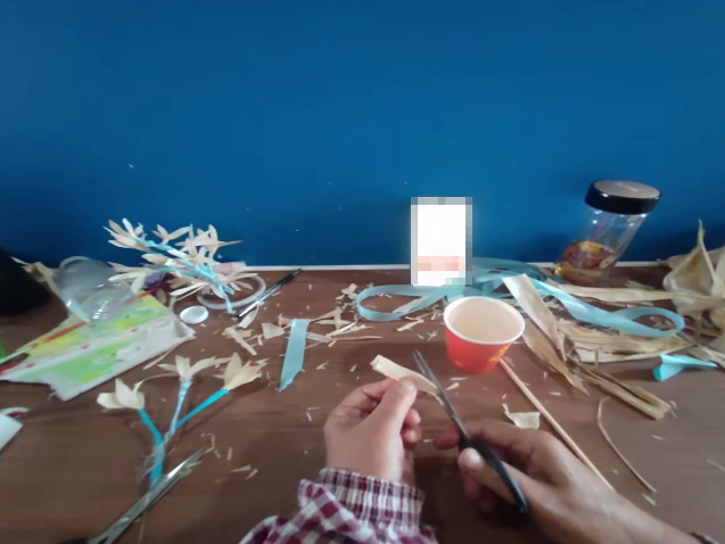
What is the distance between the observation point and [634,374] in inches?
14.45

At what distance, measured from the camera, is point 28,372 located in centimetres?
40.0

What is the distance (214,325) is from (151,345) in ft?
0.229

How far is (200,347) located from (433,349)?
266 millimetres

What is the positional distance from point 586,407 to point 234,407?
13.21 inches

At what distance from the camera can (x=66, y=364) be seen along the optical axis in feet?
1.334

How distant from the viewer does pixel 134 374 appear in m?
0.398

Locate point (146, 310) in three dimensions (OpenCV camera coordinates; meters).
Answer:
(-0.274, 0.063, 0.475)

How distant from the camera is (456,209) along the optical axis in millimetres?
458

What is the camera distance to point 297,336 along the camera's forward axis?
1.409 ft

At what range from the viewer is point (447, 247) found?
465mm

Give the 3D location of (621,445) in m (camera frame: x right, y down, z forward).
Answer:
(0.224, 0.198, 0.311)

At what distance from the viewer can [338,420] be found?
0.281 meters

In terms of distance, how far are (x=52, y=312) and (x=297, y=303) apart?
1.045 ft

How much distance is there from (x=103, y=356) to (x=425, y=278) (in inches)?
15.20

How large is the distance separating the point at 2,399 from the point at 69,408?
7.8 cm

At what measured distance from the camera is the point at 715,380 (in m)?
0.359

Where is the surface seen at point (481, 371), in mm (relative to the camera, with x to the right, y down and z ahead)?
(126, 137, 378)
